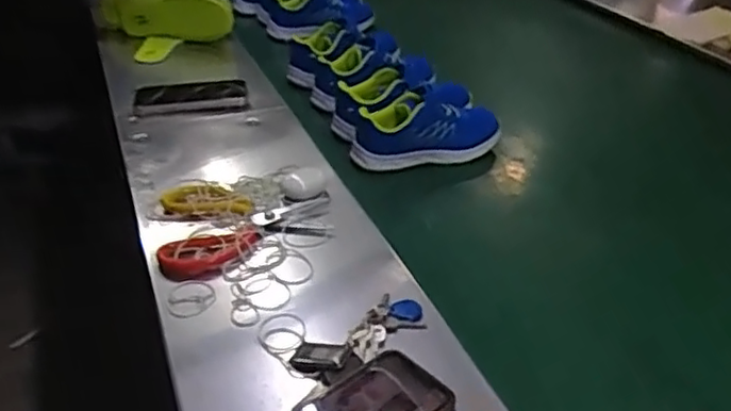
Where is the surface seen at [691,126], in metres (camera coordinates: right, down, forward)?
(0.481, -0.117, 1.026)

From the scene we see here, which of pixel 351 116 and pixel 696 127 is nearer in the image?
pixel 351 116

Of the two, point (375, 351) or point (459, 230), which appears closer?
point (375, 351)

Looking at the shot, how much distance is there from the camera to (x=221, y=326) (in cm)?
63.7

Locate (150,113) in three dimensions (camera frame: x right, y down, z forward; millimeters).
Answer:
(-305, -130, 1002)

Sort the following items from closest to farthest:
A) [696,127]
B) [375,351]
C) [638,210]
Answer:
[375,351] → [638,210] → [696,127]

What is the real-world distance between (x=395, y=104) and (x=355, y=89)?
7.8 cm

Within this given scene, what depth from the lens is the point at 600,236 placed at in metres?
0.896

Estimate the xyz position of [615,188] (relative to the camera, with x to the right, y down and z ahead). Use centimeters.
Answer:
(33.9, -2.2, 94.2)

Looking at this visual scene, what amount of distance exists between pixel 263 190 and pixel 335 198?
0.085 meters

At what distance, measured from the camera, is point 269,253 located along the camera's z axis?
73.0 cm

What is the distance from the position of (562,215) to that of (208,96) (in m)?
0.529

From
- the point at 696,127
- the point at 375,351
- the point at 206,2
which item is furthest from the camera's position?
the point at 206,2

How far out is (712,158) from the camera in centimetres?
96.0

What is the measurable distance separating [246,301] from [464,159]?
1.368 feet

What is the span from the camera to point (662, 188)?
0.917 m

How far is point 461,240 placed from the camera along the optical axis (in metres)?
0.919

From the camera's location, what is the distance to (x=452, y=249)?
35.98 inches

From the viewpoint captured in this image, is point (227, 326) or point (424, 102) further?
point (424, 102)

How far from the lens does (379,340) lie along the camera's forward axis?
2.012 feet

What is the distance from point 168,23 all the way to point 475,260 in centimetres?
70.0

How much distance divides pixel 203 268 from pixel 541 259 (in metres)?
0.430

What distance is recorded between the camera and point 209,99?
1.021 m
